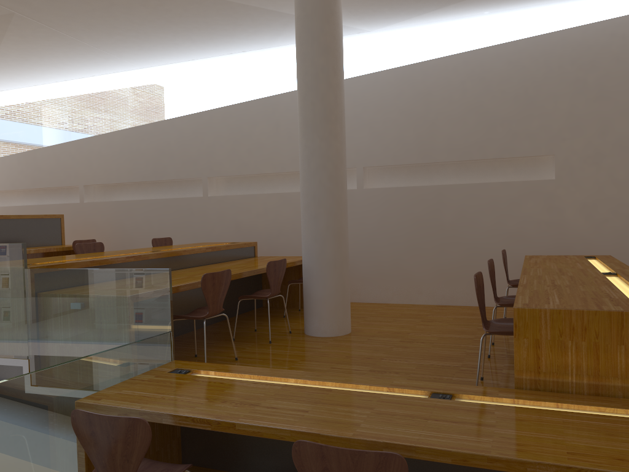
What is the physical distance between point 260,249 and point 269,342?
2.65 meters

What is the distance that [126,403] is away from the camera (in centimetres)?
248

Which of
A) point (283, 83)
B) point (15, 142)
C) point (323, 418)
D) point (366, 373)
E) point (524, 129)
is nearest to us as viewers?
point (323, 418)

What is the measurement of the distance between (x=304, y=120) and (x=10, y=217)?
414 cm

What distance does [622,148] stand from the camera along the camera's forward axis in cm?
553

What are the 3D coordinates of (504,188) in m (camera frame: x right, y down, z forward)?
(2.08, -0.52, 5.97)

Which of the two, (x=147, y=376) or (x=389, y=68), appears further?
(x=389, y=68)

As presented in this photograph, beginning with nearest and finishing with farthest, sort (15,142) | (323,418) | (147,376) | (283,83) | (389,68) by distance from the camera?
(323,418) < (147,376) < (389,68) < (283,83) < (15,142)

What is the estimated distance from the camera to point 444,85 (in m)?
6.16

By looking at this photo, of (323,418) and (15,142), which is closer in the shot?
(323,418)

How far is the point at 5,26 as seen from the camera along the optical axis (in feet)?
20.7

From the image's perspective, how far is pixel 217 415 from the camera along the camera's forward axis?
2.30 m

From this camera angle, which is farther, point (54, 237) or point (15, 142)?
point (15, 142)

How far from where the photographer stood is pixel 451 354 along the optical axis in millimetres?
4055

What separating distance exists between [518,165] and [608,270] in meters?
2.24

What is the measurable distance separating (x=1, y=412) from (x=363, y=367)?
2.23m

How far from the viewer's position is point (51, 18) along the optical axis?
608 centimetres

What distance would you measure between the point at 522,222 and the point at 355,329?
228 centimetres

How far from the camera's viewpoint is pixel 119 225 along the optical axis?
26.2ft

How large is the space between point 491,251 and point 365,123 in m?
2.09

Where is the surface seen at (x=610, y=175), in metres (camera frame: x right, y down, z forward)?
(3.03, -0.62, 5.58)

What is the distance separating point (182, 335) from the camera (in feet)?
16.5

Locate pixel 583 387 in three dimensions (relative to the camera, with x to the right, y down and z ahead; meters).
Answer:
(1.20, 0.68, 2.43)
